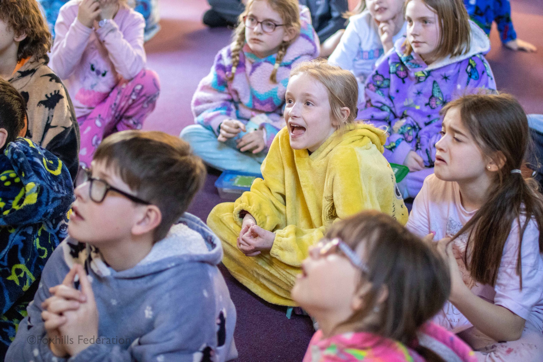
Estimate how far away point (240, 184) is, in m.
2.189
